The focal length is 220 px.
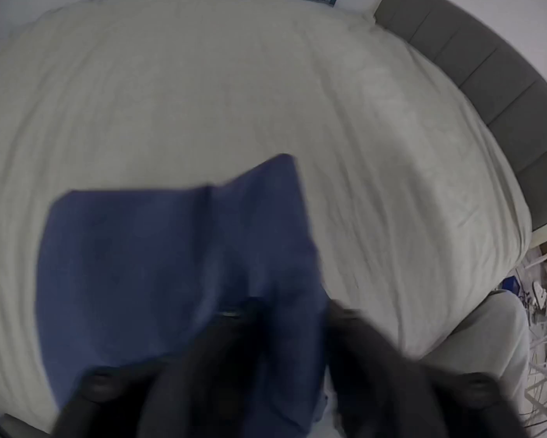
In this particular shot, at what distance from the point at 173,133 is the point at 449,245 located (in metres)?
0.375

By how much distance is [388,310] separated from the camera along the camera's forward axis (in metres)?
0.195

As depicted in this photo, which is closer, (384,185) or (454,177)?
(384,185)

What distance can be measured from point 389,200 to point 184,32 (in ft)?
1.426

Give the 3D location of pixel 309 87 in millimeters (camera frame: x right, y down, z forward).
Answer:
(50, -193, 285)

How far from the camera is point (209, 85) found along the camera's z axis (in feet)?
0.788

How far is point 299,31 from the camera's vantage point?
37.5 centimetres

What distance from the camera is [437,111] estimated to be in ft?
1.230

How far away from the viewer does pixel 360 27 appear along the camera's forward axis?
523 millimetres

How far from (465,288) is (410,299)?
0.125 m

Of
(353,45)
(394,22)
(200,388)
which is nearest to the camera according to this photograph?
(200,388)

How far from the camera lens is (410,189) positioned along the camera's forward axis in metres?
0.261

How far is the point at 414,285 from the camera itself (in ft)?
0.695

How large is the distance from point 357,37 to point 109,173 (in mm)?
667

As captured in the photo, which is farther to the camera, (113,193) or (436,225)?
(436,225)

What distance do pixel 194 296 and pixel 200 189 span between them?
0.302 feet

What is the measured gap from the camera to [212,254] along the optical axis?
0.540 feet

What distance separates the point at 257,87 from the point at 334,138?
12.2 cm

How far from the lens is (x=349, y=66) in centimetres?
34.8

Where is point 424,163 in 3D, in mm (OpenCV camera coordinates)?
(239, -86, 291)

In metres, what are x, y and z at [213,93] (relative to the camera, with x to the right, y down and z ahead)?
(-0.076, -0.151, 0.237)

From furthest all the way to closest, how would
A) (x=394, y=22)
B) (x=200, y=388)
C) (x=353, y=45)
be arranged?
(x=394, y=22) > (x=353, y=45) > (x=200, y=388)

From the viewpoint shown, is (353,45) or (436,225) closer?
(436,225)
